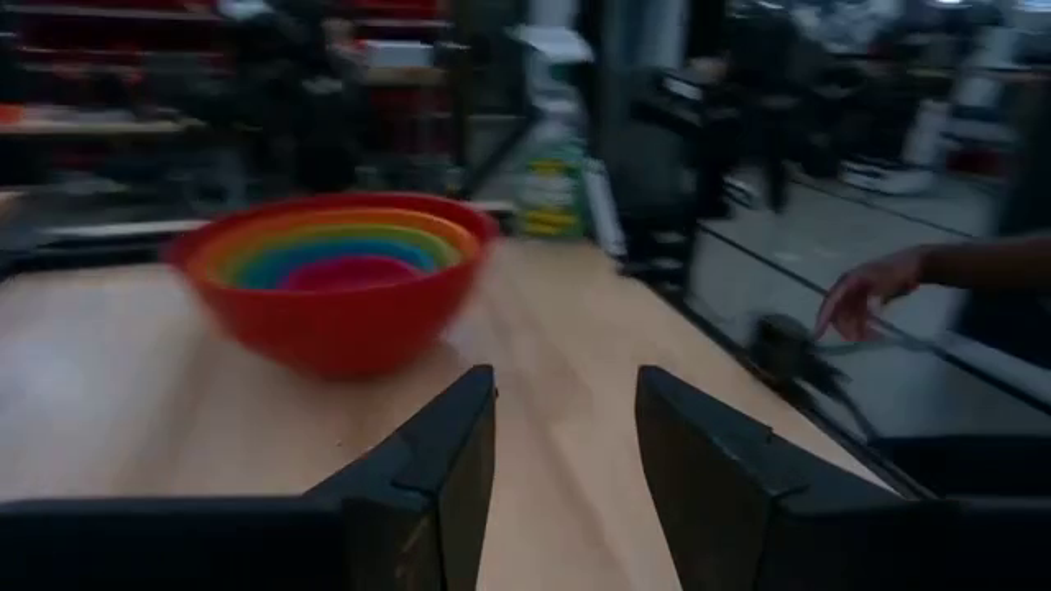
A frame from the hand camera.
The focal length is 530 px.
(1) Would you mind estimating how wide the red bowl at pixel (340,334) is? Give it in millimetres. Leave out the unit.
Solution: 194
